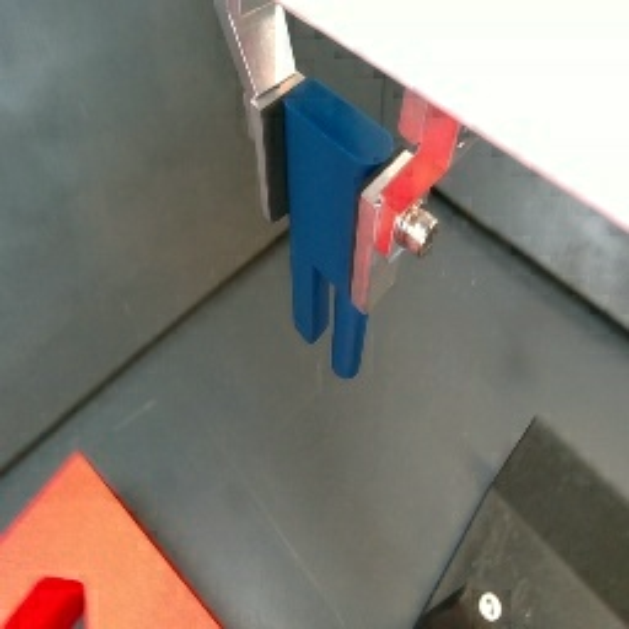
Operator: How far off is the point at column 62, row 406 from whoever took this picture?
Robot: 24.2 centimeters.
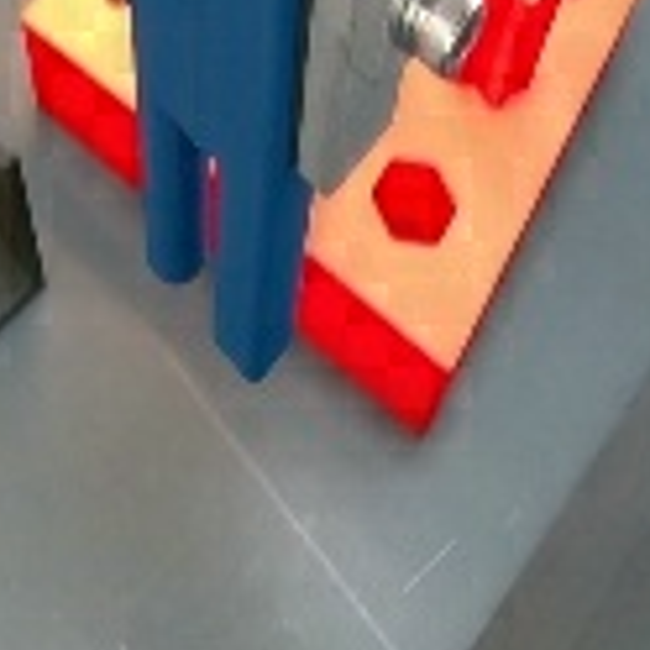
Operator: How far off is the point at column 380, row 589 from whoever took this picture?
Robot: 34.0 centimeters.
